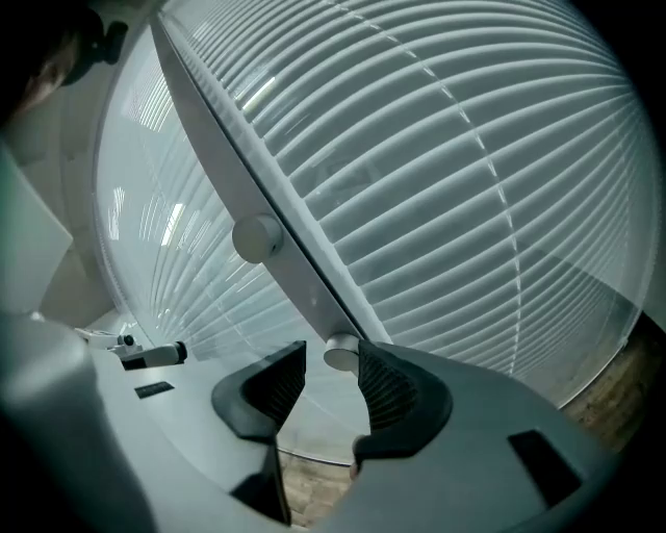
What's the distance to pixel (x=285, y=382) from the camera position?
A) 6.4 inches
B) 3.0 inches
B

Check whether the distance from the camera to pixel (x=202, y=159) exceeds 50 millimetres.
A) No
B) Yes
B

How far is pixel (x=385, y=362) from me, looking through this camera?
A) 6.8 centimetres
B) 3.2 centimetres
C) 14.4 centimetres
A

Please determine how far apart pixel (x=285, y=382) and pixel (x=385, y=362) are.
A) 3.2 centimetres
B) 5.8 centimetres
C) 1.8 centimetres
B

